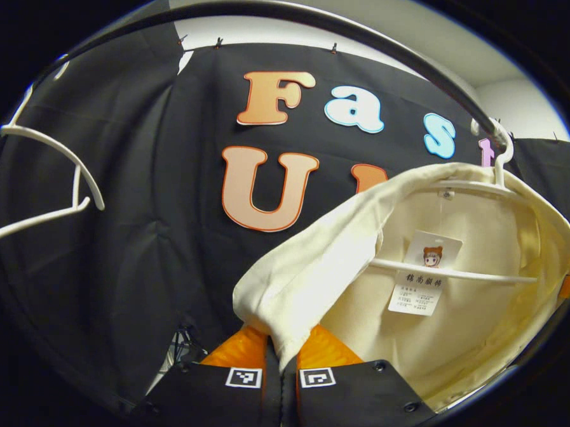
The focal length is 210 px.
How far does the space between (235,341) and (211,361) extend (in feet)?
0.081

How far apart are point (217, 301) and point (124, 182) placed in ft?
2.303

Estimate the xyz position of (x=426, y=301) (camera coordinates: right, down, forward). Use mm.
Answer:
(139, 95, 144)

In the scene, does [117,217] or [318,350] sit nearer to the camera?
[318,350]

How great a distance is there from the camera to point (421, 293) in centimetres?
15.0

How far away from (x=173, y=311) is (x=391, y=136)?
1268 millimetres

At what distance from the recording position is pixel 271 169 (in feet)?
2.417

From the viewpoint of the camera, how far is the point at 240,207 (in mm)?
751

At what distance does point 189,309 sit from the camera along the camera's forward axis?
76.5cm

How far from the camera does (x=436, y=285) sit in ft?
0.476

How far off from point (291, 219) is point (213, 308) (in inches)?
24.51

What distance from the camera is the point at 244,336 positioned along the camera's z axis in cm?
9.9

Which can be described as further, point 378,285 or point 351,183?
point 351,183

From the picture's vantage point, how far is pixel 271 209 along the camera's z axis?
757 mm

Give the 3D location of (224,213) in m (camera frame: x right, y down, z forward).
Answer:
(-0.233, -0.001, 0.761)

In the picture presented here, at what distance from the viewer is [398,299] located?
159 mm

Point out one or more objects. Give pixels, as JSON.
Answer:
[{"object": "black rail", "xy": [359, 37]}, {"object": "cream shirt", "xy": [448, 307]}, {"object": "empty hanger", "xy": [58, 146]}, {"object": "white hanger", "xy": [451, 272]}]

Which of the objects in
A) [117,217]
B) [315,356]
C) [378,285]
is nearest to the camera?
[315,356]
